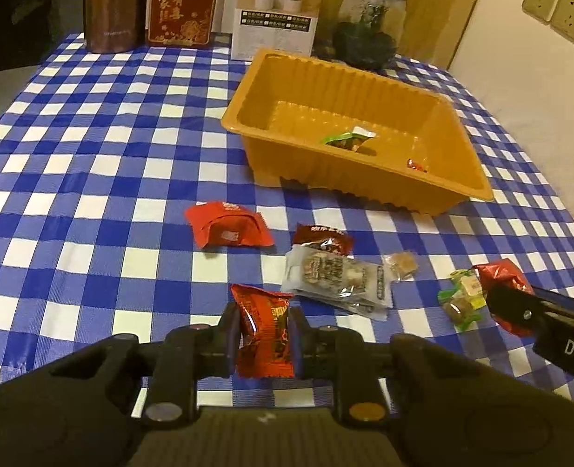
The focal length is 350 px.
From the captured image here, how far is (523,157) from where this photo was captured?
1.738 ft

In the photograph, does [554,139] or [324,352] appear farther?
[554,139]

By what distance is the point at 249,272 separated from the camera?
10.82 inches

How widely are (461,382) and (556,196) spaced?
1.983 ft

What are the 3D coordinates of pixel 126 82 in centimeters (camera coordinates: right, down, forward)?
(-22.6, -21.5, 42.0)

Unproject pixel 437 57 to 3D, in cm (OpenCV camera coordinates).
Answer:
(37.9, -42.7, 71.8)

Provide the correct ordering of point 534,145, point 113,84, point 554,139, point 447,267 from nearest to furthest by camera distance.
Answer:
point 447,267, point 113,84, point 554,139, point 534,145

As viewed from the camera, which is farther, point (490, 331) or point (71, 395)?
point (490, 331)

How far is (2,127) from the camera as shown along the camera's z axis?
30.9cm

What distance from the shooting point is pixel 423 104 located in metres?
0.438

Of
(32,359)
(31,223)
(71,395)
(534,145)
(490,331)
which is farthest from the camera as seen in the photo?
(534,145)

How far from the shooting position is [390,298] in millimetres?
262

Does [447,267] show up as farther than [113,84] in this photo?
No

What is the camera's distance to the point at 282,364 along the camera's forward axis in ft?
0.447

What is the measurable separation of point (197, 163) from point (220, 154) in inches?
1.16

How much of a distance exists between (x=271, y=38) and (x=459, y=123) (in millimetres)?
325

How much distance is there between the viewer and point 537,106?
506 mm

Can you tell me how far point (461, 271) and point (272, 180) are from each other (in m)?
0.214

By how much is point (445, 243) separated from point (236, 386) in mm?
256

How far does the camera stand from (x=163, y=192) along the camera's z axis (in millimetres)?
307

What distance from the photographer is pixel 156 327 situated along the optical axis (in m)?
0.226

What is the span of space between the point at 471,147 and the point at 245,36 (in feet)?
1.266

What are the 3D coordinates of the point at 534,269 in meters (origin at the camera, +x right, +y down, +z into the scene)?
(0.307, 0.045, 0.347)
